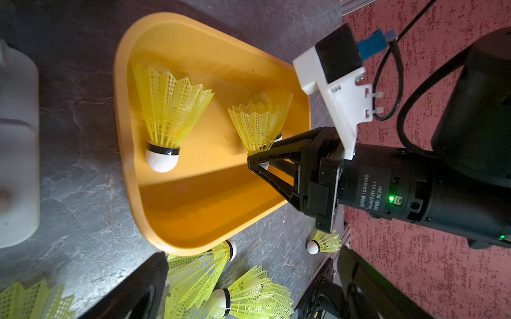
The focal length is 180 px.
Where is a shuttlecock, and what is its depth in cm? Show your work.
Pixel: (325, 243)
Edge pixels: (307, 243), (339, 239)
Apparent span = √((339 − 307)² + (243 − 239)²) = 32 px
Physical span ≈ 8.0 cm
Distance = focal length × physical span / apparent span = 180 × 8.0 / 32 = 45.0 cm
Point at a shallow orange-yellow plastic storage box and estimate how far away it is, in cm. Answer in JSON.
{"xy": [194, 204], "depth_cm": 20.1}
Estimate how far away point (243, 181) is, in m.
0.260
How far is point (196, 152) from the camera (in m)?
0.203
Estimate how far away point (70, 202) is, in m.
0.132
